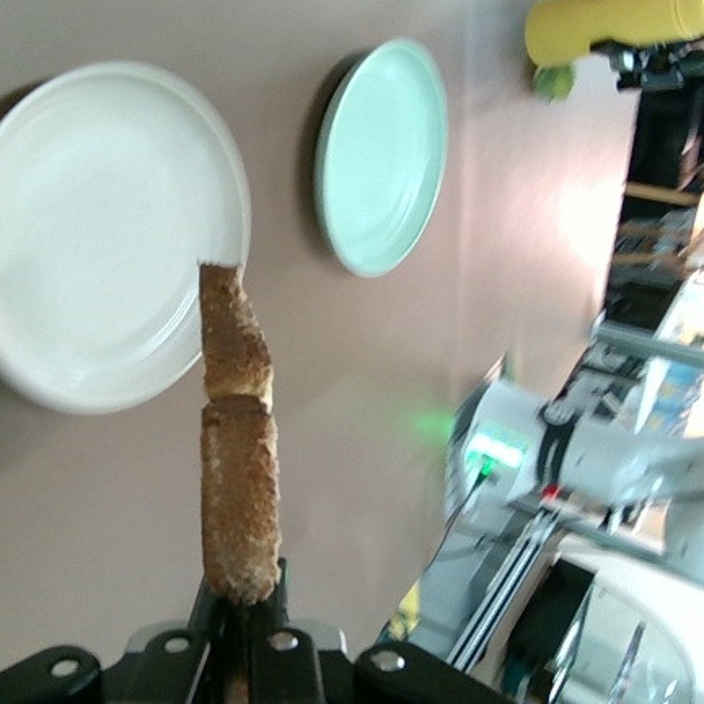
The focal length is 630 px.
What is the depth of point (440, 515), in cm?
104.4
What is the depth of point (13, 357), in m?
0.351
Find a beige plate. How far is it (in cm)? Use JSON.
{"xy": [23, 251], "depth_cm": 33.8}
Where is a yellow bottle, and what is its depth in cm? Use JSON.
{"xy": [633, 8], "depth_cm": 68.4}
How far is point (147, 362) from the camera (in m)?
0.429
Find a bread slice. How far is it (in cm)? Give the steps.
Position in the image: (238, 463)
Edge pixels: (238, 395), (242, 605)
Apparent span = sqrt((242 - 238)^2 + (605 - 395)^2) = 210 px
Real span: about 4.5 cm
Distance from the camera = focal length * real span / apparent span = 630 * 4.5 / 210 = 13.5 cm
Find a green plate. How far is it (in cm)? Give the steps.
Position in the image: (382, 158)
Edge pixels: (358, 276), (401, 39)
Apparent span = sqrt((401 - 358)^2 + (276 - 39)^2) = 241 px
Real span: about 21.1 cm
Distance from the camera = focal length * real span / apparent span = 630 * 21.1 / 241 = 55.2 cm
